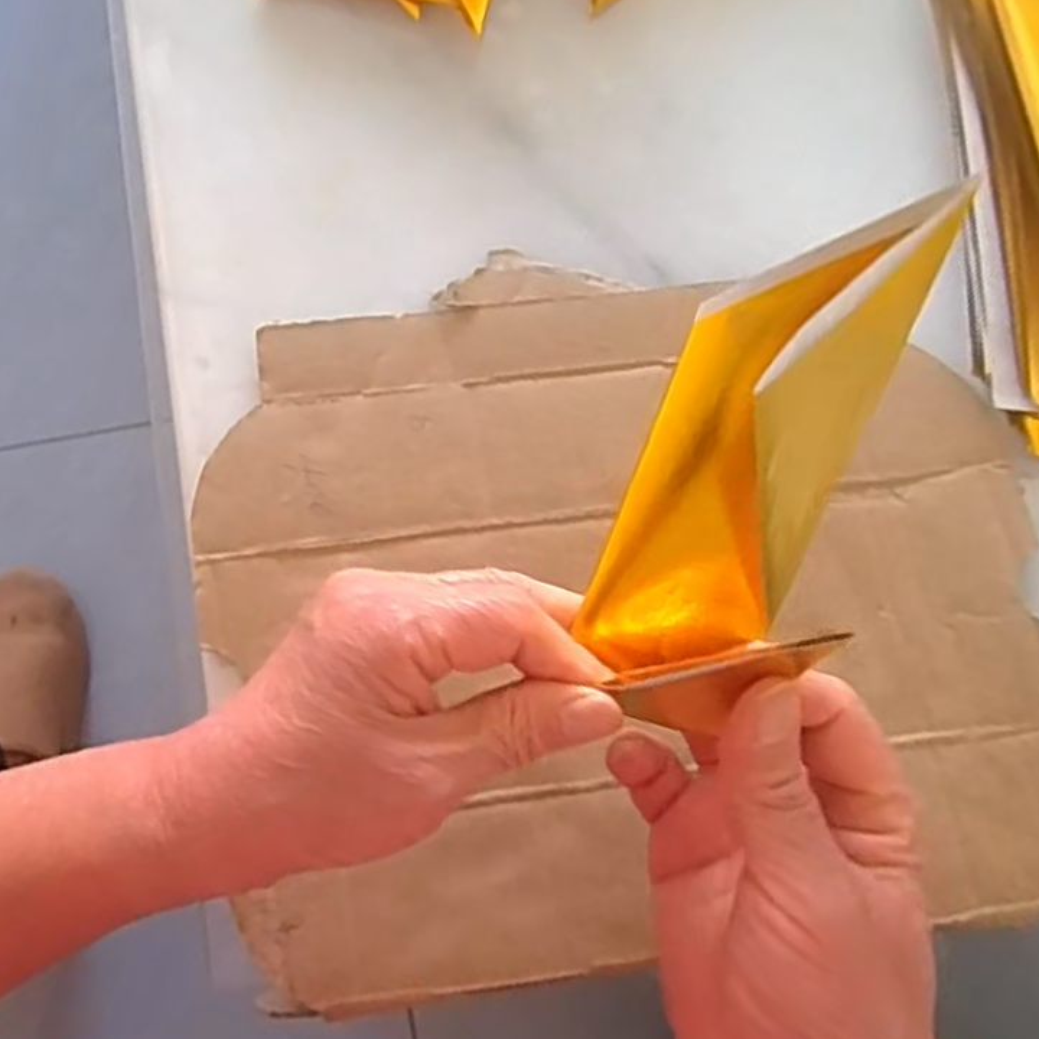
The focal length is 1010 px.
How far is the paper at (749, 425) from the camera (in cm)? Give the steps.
Edge pixels: (918, 201), (707, 733)
True size: about 15.4 cm
Size in pixels = sqrt((918 - 707)^2 + (733 - 201)^2) = 572 px
Depth = focal length * true size / size in pixels = 1010 * 15.4 / 572 = 27.2 cm
